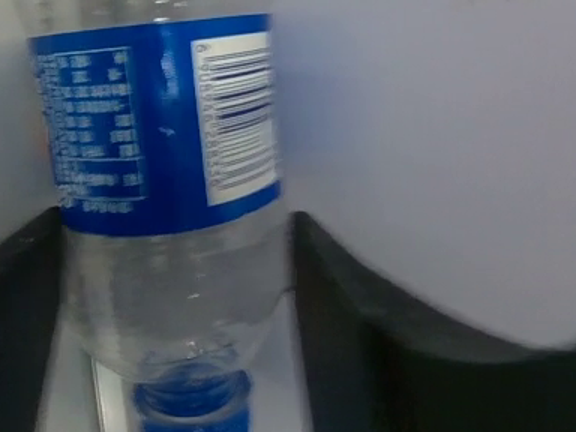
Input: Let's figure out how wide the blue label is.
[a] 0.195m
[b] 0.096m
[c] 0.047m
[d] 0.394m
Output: [c]
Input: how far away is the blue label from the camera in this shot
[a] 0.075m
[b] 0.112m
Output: [b]
